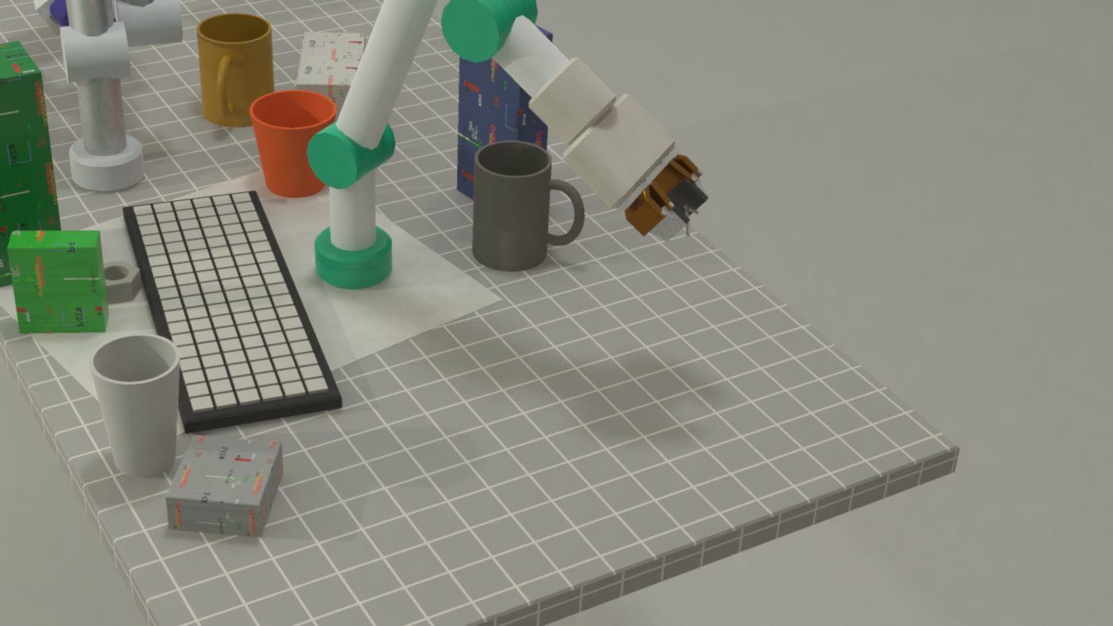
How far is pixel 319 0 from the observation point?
7.039 ft

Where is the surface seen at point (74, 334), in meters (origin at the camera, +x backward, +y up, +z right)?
(-1.522, -0.019, -0.421)

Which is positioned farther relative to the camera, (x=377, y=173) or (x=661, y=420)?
(x=377, y=173)

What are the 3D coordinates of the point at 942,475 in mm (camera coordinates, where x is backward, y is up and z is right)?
(-1459, -136, 323)

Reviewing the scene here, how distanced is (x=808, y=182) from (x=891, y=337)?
51.5 centimetres

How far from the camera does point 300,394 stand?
144.0cm

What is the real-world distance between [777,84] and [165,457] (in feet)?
7.993

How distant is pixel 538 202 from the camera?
1614 mm

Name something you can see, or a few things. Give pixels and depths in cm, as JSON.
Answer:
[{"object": "cup", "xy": [289, 138], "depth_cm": 168.9}, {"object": "mug", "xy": [517, 206], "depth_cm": 160.5}]

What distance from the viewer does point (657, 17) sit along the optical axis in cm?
385.6

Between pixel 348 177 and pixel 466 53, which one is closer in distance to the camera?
pixel 466 53

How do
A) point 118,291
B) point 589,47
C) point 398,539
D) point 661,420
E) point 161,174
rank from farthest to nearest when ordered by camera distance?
point 589,47 → point 161,174 → point 118,291 → point 661,420 → point 398,539

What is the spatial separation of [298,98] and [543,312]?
367 mm

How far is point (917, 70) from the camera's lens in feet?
12.120

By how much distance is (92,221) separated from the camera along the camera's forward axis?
1684mm

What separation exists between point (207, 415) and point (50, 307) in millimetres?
201

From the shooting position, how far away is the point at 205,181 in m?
1.759

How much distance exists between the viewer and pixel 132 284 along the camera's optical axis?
1.564m
